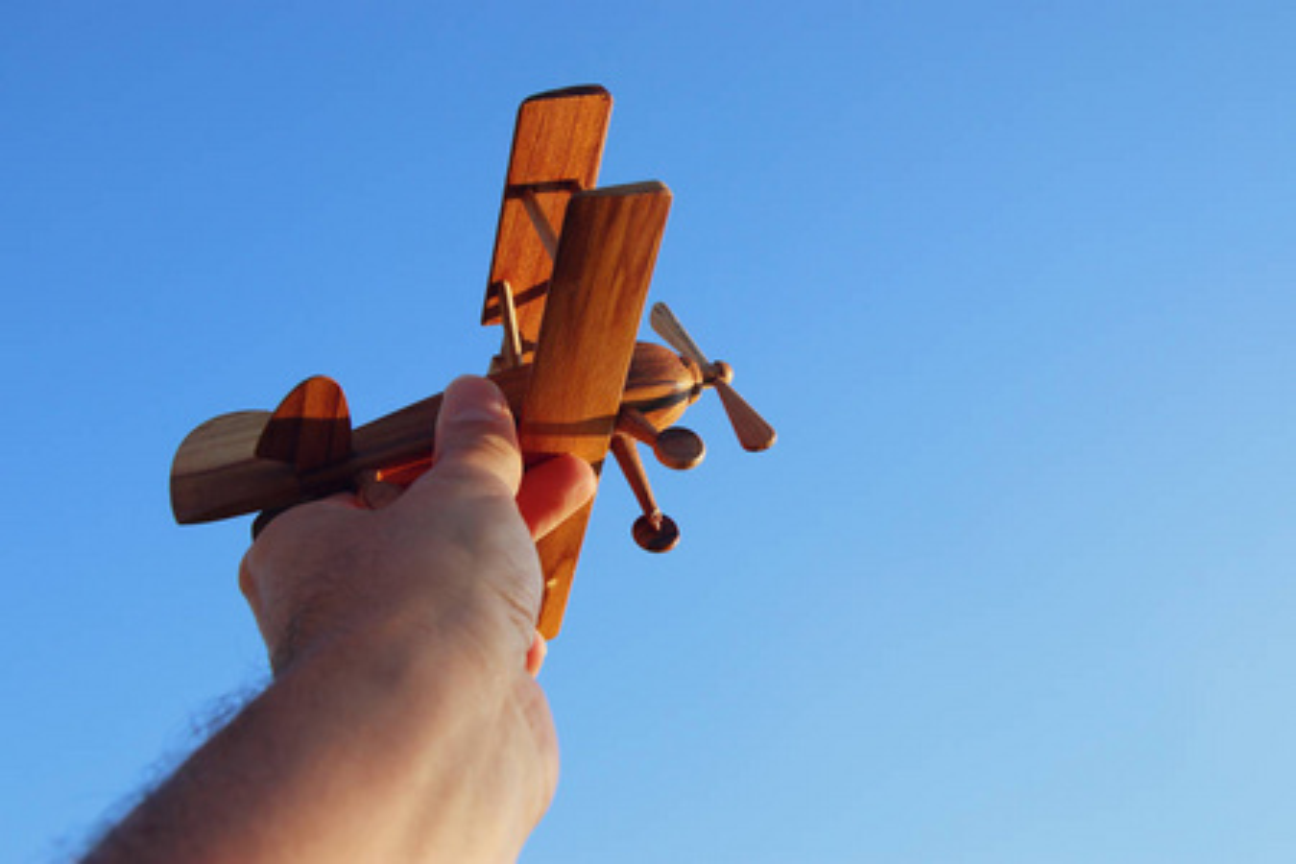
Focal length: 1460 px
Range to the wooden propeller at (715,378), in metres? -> around 0.502 metres
